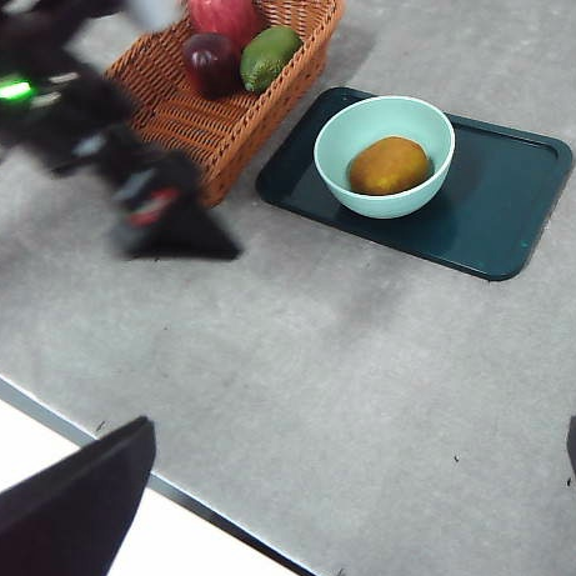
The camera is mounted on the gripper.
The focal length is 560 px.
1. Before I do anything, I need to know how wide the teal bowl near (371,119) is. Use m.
For the teal bowl near (371,119), the width is 0.116 m.
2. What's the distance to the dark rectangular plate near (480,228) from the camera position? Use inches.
Looking through the camera, the dark rectangular plate near (480,228) is about 19.2 in away.
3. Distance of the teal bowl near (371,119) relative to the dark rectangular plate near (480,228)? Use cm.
Between the dark rectangular plate near (480,228) and the teal bowl near (371,119), the distance is 14.2 cm.
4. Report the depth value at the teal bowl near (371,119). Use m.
The teal bowl near (371,119) has a depth from the camera of 0.516 m.
